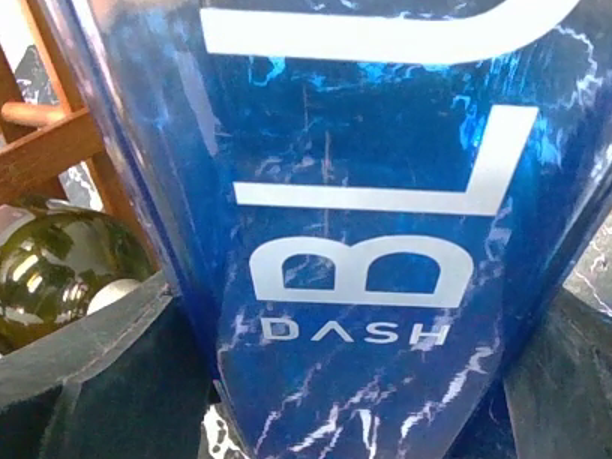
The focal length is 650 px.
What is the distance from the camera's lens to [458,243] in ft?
0.257

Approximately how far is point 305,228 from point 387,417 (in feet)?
0.212

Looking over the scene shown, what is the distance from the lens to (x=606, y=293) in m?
0.218

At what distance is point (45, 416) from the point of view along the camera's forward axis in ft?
0.237

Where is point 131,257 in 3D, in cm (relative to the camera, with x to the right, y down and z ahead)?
(-7.4, 1.2, 28.9)

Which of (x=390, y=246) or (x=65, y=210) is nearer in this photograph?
(x=390, y=246)

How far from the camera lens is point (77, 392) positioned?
0.260 feet

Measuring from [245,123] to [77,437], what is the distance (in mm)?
43

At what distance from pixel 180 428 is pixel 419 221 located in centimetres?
6.8

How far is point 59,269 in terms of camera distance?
279 mm

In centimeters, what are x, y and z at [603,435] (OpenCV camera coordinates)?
(3.8, 2.6, 8.0)

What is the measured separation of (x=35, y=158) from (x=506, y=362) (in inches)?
9.39

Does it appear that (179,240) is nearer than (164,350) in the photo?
Yes

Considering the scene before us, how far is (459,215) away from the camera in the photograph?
0.073 meters

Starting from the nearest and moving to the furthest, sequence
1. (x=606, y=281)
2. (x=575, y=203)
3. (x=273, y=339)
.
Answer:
1. (x=575, y=203)
2. (x=273, y=339)
3. (x=606, y=281)

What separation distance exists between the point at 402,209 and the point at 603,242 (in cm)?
17.7

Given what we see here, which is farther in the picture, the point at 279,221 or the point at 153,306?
the point at 153,306

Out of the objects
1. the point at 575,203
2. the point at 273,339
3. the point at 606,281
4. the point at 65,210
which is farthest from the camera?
the point at 65,210

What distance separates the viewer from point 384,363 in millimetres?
108

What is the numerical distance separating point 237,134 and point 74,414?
1.54 inches

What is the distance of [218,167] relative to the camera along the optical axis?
0.227 ft

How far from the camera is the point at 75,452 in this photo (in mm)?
79

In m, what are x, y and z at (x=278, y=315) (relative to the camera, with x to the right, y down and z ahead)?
(-0.004, 0.012, 0.097)
